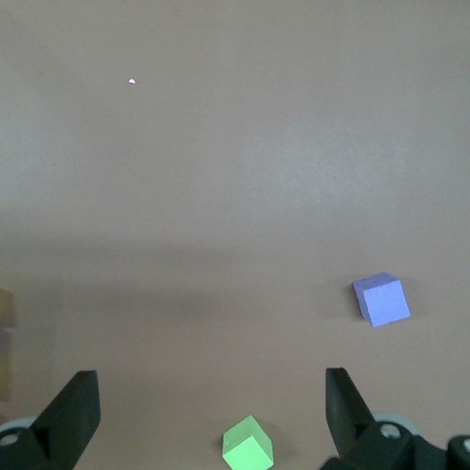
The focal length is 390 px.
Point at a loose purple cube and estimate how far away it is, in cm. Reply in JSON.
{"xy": [381, 299], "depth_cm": 58.0}
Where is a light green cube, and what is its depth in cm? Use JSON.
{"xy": [247, 445], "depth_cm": 60.9}
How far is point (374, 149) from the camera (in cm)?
61.7
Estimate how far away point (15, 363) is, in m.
0.669
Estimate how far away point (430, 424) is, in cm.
65.2
